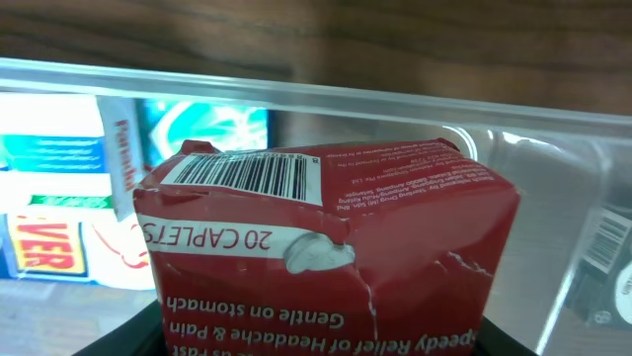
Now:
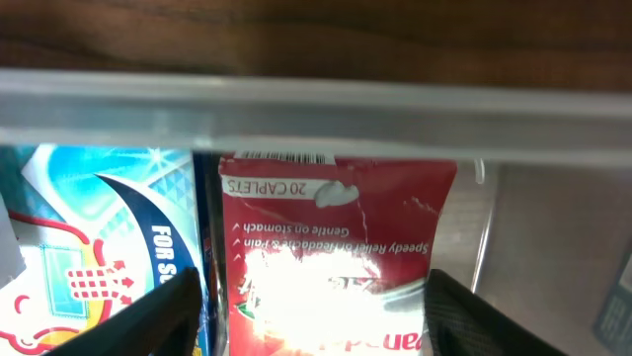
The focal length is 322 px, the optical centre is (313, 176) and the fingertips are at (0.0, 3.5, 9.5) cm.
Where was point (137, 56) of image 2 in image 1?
[225, 57]
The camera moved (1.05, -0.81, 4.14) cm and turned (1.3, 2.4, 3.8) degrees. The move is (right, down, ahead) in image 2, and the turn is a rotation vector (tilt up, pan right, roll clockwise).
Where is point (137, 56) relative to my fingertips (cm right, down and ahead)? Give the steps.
Match in image 1: (225, 57)
Lens distortion: small
Corrected for the turn = (225, 57) rotated by (-1.3, -2.4, -3.8) degrees = (204, 70)
Disparity in x = 204 - 137 = 67 px
Pixels from centre = 204 - 313 = -109 px
Depth = (focal length * move right - pixels from centre * move ahead) / disparity = (322 * 1.05 - (-109) * 4.14) / 67 = (338.1 - (-451.26)) / 67 = 789.36 / 67 = 11.8 cm
Right of the camera = (x - centre x) * depth / focal length = (137 - 313) * 11.8 / 322 = -6.4 cm
Down from the camera = (y - centre y) * depth / focal length = (56 - 176) * 11.8 / 322 = -4.4 cm
Offset = (right, down, depth) - fingertips = (-6.4, -4.4, 11.8) - (0.0, 3.5, 9.5) = (-6.4, -7.9, 2.3) cm
Is that point where the fingertips would close? no
